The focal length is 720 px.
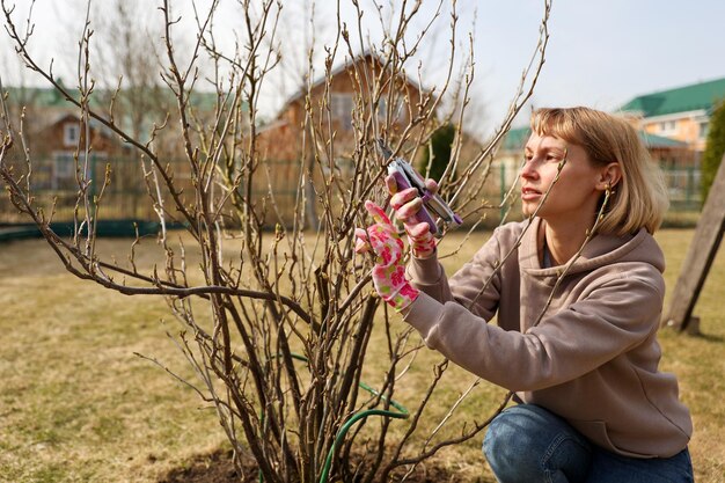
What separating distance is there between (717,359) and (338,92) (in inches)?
615

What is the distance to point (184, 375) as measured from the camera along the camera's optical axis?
444 cm

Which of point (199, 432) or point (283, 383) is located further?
point (283, 383)

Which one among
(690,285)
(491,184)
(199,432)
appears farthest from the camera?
(491,184)

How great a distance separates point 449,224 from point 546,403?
0.75m

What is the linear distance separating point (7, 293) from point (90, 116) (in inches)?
241

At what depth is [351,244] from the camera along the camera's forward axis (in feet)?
6.96

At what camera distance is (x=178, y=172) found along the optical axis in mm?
16625

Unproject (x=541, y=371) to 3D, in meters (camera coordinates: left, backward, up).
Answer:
(-0.42, -1.71, -0.31)

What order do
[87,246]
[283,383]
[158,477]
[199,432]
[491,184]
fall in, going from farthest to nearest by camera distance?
[491,184]
[283,383]
[199,432]
[158,477]
[87,246]

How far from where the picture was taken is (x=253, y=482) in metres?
2.65

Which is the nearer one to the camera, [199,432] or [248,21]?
[248,21]

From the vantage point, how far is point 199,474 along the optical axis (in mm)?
2904

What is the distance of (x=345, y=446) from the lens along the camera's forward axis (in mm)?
2383

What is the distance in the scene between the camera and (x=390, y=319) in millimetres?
5867

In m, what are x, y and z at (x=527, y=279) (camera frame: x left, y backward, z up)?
(-0.50, -2.20, -0.12)

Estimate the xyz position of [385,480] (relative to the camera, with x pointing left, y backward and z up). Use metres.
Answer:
(-0.07, -2.35, -0.78)

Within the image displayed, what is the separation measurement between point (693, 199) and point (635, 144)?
20.3 meters

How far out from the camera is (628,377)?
2.01 metres

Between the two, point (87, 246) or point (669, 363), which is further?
point (669, 363)

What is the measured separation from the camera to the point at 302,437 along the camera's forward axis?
2.13m

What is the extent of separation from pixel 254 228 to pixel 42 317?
4.36 m

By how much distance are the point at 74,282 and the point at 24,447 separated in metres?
5.16
